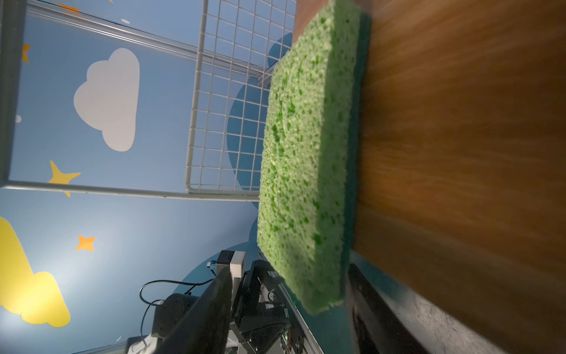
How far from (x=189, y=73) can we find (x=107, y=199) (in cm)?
49.4

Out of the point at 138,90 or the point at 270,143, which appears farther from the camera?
the point at 138,90

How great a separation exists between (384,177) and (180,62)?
833 millimetres

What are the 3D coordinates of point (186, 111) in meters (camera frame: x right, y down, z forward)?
(-0.365, -0.174, 0.738)

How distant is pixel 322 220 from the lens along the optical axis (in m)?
0.081

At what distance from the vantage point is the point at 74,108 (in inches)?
24.09

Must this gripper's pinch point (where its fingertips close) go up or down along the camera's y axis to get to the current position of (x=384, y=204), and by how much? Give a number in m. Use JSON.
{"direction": "up", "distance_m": 0.036}

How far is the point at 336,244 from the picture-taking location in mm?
82

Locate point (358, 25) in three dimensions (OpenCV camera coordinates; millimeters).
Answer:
(31, -54, 84)

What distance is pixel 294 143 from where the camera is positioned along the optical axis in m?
0.101

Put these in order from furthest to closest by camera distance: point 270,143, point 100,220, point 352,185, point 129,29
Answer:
point 100,220 > point 129,29 > point 270,143 > point 352,185

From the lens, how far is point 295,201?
96mm

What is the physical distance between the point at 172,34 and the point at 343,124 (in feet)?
2.510

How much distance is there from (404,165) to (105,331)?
3.602ft

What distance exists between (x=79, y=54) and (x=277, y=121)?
32.86 inches

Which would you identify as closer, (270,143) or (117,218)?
(270,143)

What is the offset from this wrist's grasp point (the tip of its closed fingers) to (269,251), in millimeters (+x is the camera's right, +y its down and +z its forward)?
(-8, -1, 23)

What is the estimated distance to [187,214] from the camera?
2.551 ft

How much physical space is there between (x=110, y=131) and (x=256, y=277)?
0.660 m

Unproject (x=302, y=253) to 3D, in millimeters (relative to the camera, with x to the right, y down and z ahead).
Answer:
(8, 38, 87)

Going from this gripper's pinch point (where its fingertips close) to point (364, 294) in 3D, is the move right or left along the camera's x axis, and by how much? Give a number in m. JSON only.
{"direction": "right", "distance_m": 0.030}

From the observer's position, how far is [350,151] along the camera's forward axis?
0.084 meters

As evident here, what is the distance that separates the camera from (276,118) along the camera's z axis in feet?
0.405

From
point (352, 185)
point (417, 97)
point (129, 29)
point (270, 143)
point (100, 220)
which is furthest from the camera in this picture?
point (100, 220)

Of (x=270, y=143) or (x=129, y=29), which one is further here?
(x=129, y=29)

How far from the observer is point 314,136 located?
8.5 cm

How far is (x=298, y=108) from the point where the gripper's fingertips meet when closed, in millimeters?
76
